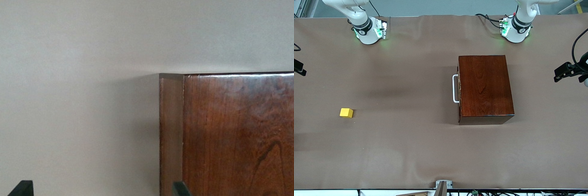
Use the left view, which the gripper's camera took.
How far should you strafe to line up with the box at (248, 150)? right by 23.2 cm
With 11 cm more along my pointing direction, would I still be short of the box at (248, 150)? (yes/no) yes
